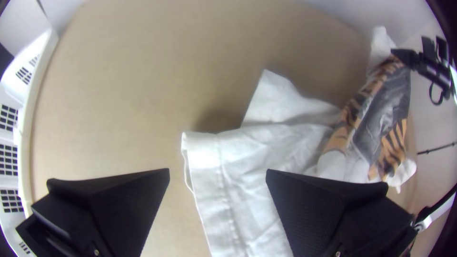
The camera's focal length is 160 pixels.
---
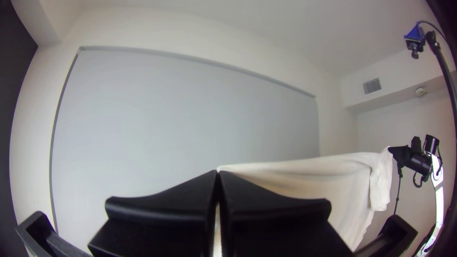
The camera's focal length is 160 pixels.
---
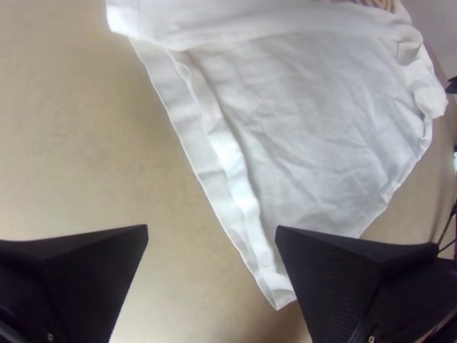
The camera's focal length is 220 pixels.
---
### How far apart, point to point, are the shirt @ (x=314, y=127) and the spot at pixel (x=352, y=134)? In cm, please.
about 5.5cm

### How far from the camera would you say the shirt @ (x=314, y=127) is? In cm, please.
about 19.5cm

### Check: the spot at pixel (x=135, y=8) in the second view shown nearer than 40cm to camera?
nope

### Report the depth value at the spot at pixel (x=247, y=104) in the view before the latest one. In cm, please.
about 98.2cm

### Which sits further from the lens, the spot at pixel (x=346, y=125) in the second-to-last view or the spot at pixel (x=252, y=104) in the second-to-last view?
the spot at pixel (x=346, y=125) in the second-to-last view

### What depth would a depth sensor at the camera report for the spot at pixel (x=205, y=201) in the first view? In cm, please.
about 14.4cm

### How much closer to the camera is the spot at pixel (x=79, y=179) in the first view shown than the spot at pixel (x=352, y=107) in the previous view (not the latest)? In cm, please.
125.9cm

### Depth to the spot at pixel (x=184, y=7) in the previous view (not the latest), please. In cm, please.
about 90.4cm

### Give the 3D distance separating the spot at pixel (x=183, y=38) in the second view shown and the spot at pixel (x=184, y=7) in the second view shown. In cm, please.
about 28.4cm

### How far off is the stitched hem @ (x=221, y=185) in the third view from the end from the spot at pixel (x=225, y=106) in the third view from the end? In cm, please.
about 8.7cm

